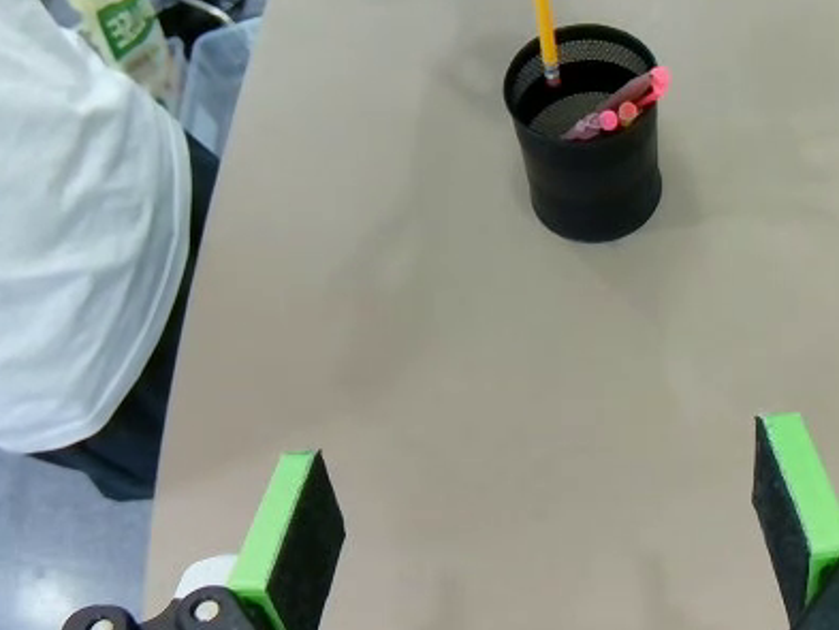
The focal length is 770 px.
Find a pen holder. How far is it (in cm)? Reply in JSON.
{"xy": [596, 189], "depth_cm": 41.8}
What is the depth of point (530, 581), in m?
0.369
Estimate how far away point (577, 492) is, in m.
0.389
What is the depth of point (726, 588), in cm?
35.1
